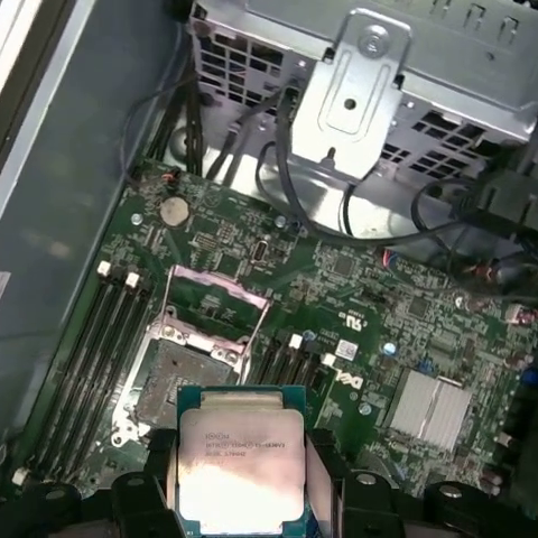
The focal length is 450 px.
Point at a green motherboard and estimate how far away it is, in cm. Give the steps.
Location: (350, 324)
Edge pixels: (74, 308), (481, 469)
Apparent span = sqrt((481 - 74)^2 + (469 - 308)^2) = 438 px
Physical span ≈ 29.7 cm
Distance from the camera = focal length * physical span / apparent span = 450 * 29.7 / 438 = 30.5 cm
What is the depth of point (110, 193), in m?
0.300
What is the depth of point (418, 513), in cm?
10.5
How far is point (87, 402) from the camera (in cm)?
30.4
